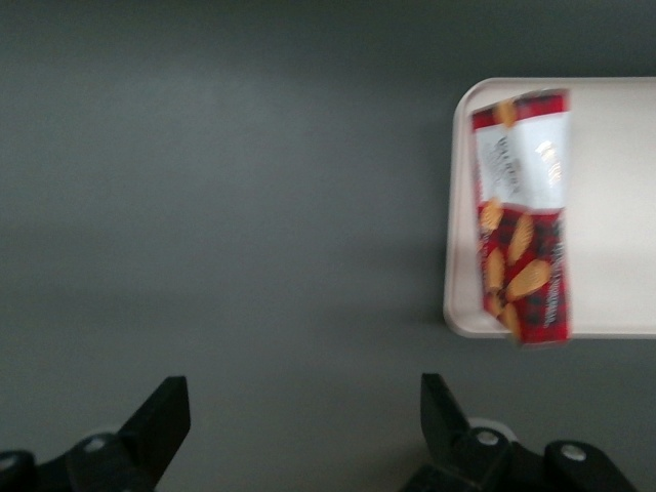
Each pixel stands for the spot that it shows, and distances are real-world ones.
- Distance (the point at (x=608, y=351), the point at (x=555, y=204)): 25 cm
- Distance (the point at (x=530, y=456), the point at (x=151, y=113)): 44 cm
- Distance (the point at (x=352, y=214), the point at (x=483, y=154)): 14 cm
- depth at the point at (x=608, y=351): 45 cm
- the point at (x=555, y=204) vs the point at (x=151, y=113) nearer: The point at (x=555, y=204)
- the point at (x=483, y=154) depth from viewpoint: 37 cm
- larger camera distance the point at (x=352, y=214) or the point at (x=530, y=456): The point at (x=352, y=214)
